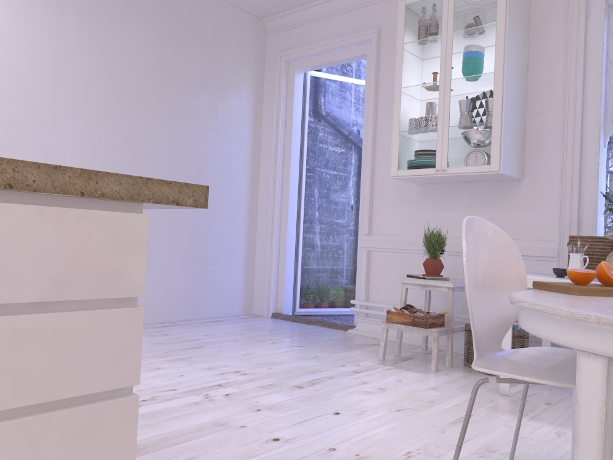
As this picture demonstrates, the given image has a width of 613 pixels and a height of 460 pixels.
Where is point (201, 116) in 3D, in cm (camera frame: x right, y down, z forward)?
(-94, -101, 490)

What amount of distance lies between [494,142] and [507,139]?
0.11m

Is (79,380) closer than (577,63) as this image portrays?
Yes

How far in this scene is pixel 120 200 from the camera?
0.93 metres

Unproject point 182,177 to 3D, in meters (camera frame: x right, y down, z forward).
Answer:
(-1.08, -0.45, 4.76)

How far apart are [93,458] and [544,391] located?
266 centimetres

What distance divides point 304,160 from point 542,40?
241cm

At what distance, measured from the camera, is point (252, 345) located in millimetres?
3839

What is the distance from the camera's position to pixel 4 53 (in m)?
3.65

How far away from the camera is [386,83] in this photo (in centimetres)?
451

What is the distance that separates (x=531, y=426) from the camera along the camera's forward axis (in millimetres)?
2338

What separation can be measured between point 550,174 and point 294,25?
284cm

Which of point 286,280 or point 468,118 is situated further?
point 286,280

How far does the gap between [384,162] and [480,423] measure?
2557 millimetres

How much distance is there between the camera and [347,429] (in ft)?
7.18

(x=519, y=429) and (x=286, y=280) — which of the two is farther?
(x=286, y=280)

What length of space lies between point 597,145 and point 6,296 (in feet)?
11.8

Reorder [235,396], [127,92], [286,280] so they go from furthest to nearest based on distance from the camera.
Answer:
[286,280]
[127,92]
[235,396]

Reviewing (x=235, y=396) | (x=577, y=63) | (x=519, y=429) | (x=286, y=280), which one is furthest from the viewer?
(x=286, y=280)

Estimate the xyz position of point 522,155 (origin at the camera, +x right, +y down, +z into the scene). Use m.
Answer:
(1.48, -0.51, 3.73)

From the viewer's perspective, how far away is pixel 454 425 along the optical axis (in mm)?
2304

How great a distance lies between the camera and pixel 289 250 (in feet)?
17.2

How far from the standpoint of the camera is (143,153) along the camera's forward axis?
4.46 meters
